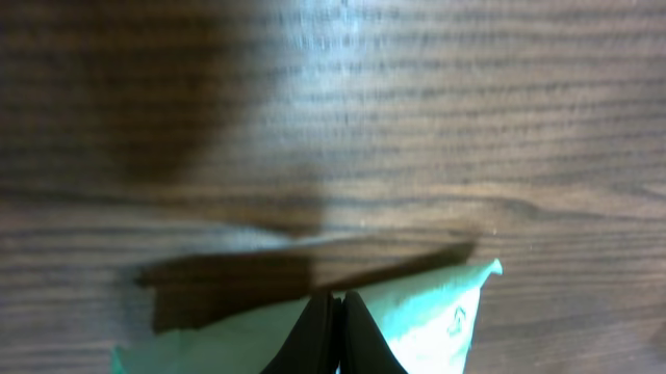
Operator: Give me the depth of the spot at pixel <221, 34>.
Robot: Roughly 8.0 cm.
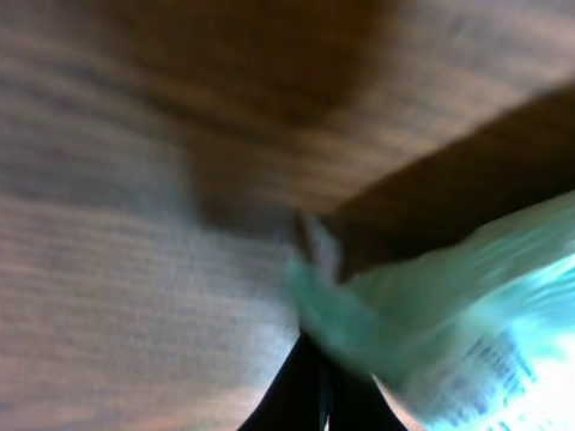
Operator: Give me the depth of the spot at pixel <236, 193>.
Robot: Roughly 6.6 cm.
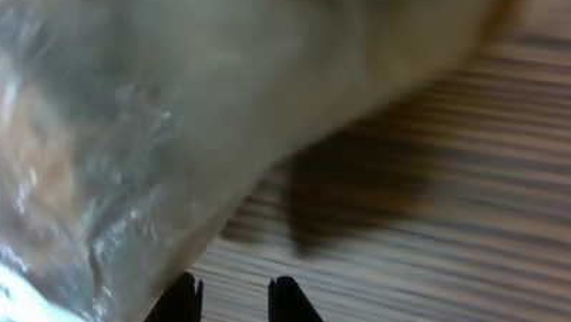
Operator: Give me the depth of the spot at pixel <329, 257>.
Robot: Roughly 10.5 cm.
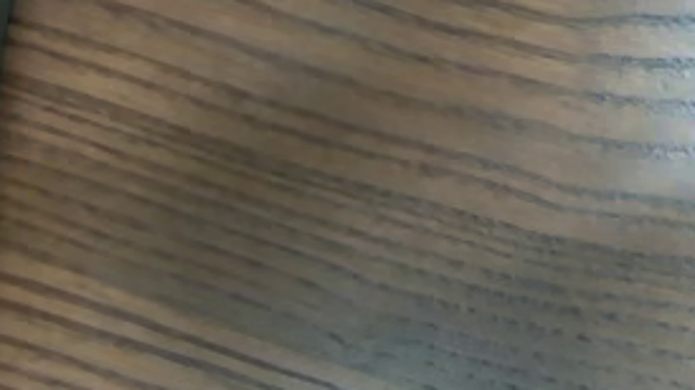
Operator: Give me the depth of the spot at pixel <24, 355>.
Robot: Roughly 19.9 cm.
